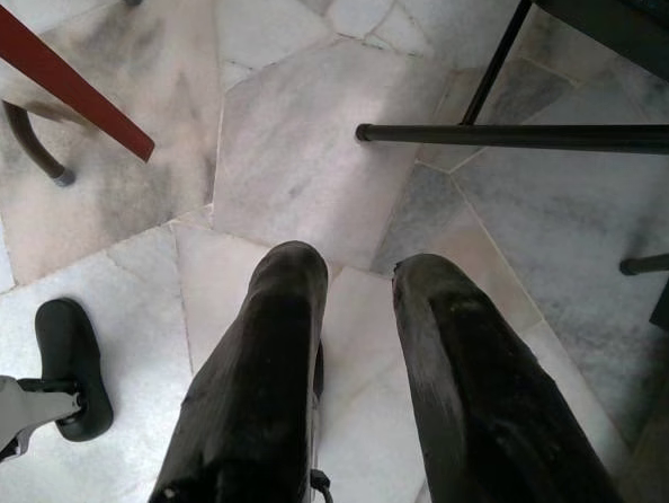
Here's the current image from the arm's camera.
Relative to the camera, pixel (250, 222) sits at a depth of 639 mm.
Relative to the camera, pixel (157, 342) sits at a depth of 633 mm.
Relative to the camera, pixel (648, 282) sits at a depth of 666 mm.
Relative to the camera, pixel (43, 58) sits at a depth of 218 mm.
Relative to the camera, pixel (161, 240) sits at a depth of 632 mm.
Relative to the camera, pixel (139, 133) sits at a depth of 358 mm.
